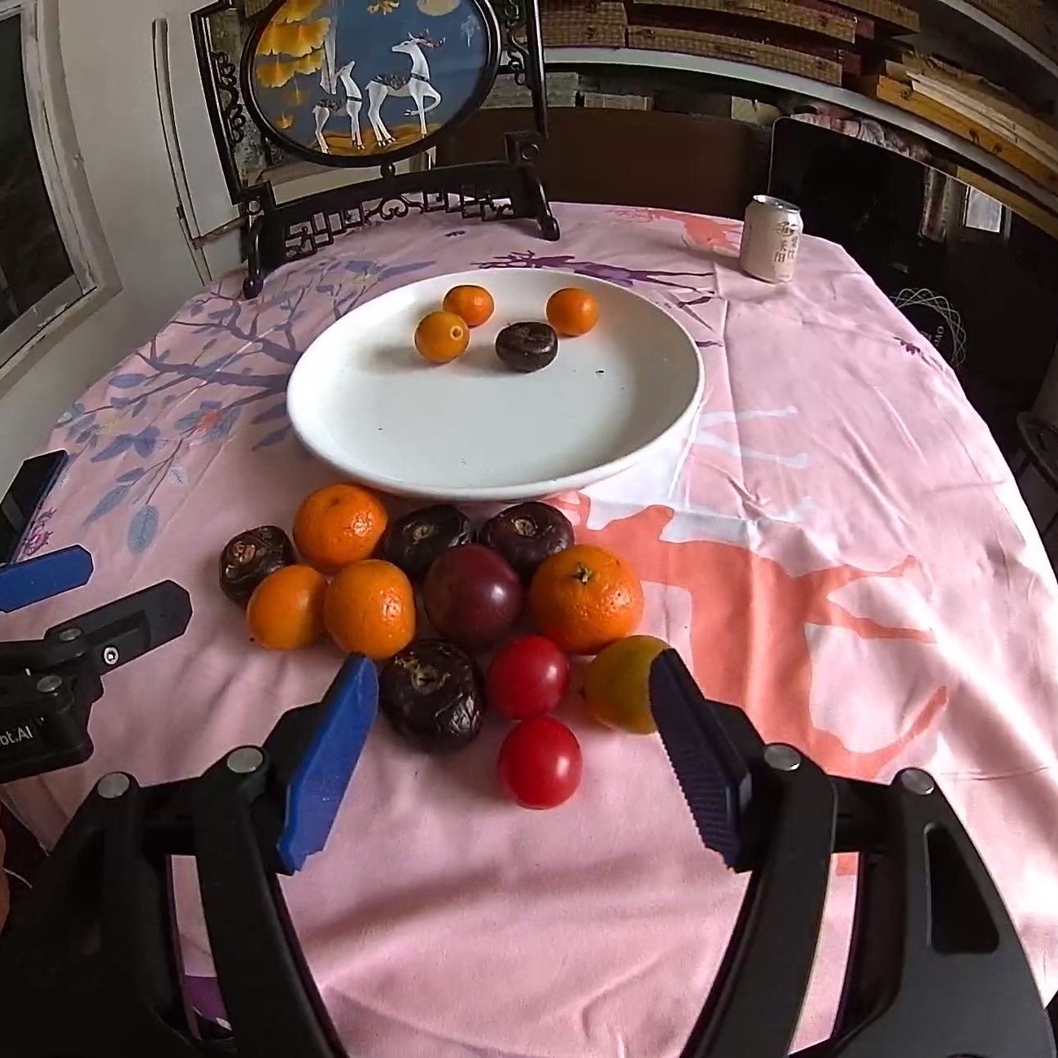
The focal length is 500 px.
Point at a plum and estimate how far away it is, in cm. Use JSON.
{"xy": [473, 601], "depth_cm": 18.1}
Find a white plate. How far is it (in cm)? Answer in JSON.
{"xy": [443, 440], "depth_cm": 27.8}
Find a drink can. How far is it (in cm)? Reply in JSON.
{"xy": [774, 238], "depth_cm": 40.0}
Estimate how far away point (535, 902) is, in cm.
13.1
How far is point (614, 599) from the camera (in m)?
0.178
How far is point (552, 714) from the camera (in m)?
0.181
